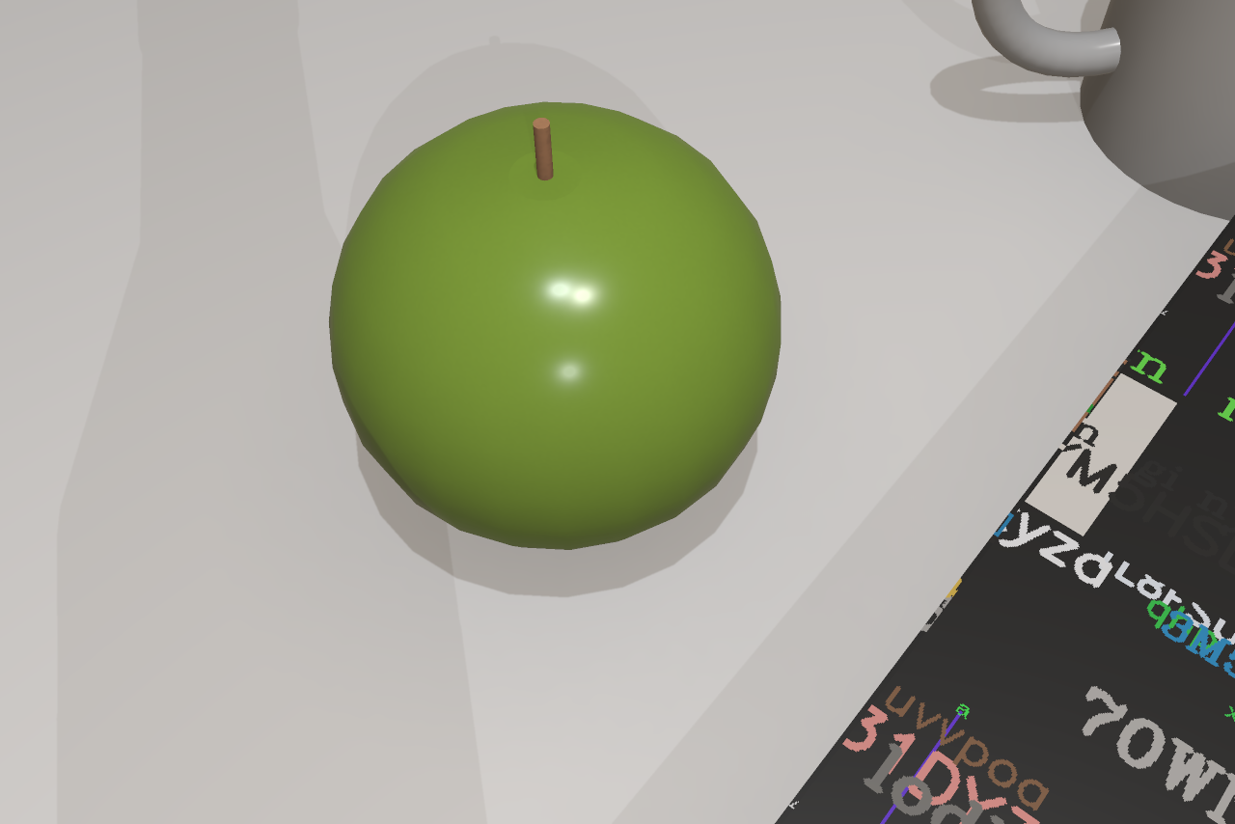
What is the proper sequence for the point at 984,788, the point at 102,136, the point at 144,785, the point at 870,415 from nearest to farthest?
the point at 984,788
the point at 144,785
the point at 870,415
the point at 102,136

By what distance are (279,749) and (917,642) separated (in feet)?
0.35

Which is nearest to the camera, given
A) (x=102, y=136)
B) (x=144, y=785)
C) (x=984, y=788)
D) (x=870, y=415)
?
(x=984, y=788)

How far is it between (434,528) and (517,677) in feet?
0.12

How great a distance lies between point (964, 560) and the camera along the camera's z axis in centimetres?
23.7

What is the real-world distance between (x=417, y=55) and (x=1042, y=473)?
0.631ft

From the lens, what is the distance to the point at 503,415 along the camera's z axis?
19.0 centimetres

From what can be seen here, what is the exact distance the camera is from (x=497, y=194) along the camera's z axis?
0.637ft

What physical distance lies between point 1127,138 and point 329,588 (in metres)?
0.20

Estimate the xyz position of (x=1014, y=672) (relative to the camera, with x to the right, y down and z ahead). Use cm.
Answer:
(6.1, 4.0, 19.7)

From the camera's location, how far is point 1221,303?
24.1cm

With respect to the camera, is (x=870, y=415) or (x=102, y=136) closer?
(x=870, y=415)

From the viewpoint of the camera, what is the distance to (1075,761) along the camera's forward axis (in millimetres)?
188

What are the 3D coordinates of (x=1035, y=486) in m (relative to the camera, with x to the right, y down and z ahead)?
(0.071, 0.013, 0.217)

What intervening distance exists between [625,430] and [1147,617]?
0.290 ft

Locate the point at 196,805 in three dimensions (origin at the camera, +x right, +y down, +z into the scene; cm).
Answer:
(-7.0, 6.5, 21.1)

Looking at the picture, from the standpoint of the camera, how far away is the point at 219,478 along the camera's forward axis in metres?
0.25

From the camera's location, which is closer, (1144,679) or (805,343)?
(1144,679)

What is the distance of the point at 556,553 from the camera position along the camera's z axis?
0.24 meters

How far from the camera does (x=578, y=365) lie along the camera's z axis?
18.7 centimetres

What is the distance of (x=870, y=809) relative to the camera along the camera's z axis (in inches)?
7.27

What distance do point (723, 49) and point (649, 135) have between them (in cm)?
12.9

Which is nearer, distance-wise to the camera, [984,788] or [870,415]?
[984,788]
